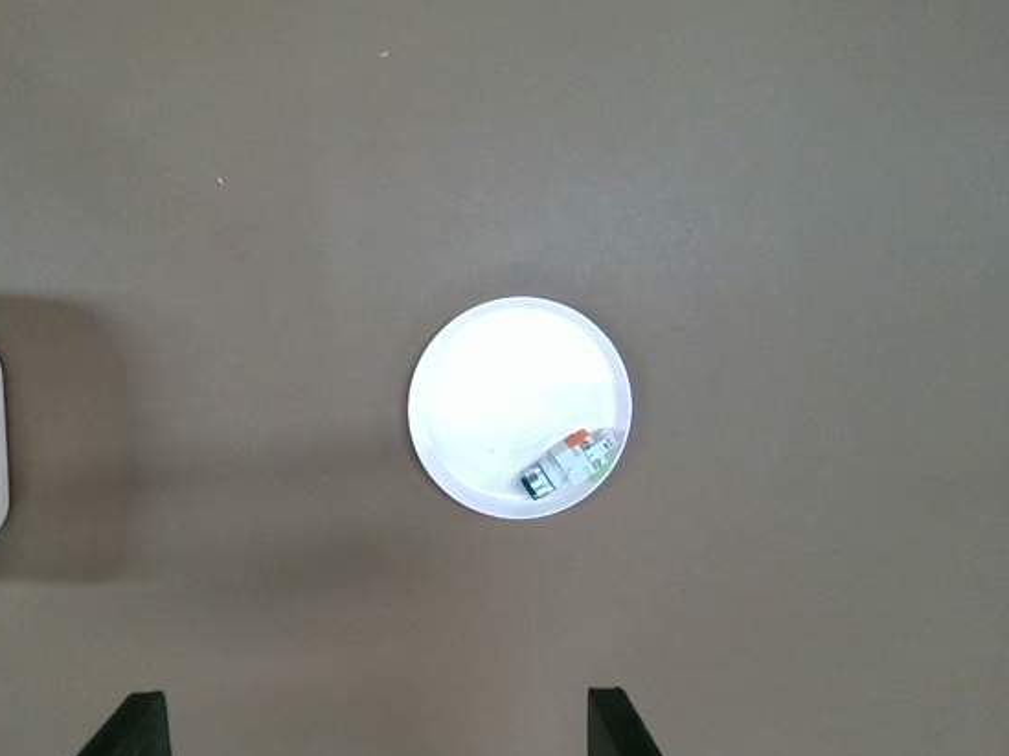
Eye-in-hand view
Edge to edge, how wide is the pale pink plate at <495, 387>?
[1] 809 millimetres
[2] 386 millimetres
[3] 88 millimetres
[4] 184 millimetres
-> [4]
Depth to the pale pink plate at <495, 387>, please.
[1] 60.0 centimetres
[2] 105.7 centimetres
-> [1]
